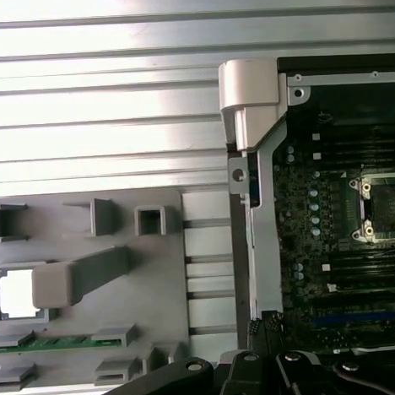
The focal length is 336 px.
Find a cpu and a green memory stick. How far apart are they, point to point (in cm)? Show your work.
Cpu: pixel (12, 293), depth: about 34.9 cm
Green memory stick: pixel (56, 342), depth: about 34.9 cm
Difference in the image plane: about 6.9 cm
Depth difference = 34.9 - 34.9 = 0.0 cm
Straight-line distance = sqrt(difference in the image plane^2 + depth difference^2) = sqrt(6.9^2 + 0.0^2) = 6.9 cm
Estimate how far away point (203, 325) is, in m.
0.373
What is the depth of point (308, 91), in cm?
21.3
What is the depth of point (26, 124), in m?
0.376
